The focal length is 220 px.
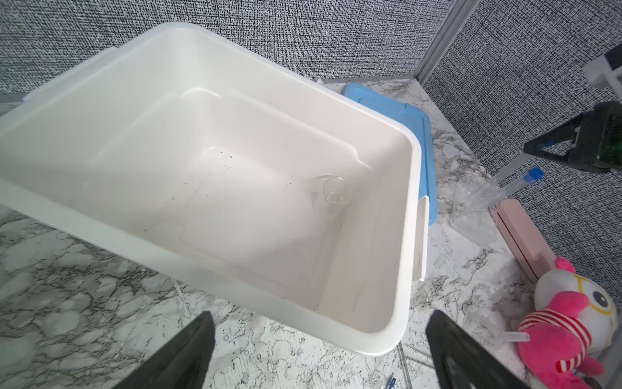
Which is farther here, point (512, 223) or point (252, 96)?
point (512, 223)

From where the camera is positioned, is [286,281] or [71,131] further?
[286,281]

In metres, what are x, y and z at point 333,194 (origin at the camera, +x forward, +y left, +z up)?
(0.373, -0.023, 0.008)

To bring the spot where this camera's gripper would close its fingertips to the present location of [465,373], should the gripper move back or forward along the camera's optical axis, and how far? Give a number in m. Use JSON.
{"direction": "back", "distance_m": 0.025}

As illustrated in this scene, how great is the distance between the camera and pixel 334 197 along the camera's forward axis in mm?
376

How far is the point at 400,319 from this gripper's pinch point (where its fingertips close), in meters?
0.097

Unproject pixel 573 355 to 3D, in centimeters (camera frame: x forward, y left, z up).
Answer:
(29.5, -34.6, -19.9)

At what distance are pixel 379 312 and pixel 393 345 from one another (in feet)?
0.085

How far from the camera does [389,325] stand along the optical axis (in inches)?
6.22

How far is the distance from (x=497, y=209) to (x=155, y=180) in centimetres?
63.4

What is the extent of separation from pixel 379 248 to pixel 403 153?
0.115m

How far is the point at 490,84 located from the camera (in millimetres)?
576

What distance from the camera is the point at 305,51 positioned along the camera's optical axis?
1.694 ft

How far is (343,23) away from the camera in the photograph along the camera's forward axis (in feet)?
1.654

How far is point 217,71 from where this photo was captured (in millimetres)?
280

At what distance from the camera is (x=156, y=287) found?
27.6 centimetres

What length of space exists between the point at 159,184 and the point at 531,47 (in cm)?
78.9

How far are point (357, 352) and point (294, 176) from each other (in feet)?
0.931

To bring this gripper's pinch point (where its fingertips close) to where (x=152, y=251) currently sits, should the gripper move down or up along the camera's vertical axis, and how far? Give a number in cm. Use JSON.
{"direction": "up", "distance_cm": 1.9}

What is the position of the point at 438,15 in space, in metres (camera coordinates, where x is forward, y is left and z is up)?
(0.590, -0.320, 0.468)

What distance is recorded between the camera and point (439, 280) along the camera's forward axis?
0.382 meters

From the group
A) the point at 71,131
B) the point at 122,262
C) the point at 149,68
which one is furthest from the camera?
the point at 122,262

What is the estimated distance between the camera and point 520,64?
0.515m

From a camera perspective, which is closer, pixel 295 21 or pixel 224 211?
pixel 224 211

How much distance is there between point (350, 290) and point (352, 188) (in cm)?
15.2

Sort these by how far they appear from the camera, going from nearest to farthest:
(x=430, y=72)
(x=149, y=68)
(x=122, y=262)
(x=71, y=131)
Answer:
(x=71, y=131)
(x=149, y=68)
(x=122, y=262)
(x=430, y=72)

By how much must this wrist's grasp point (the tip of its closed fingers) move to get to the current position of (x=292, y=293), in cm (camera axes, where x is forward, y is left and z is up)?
(21.7, 3.9, -7.4)
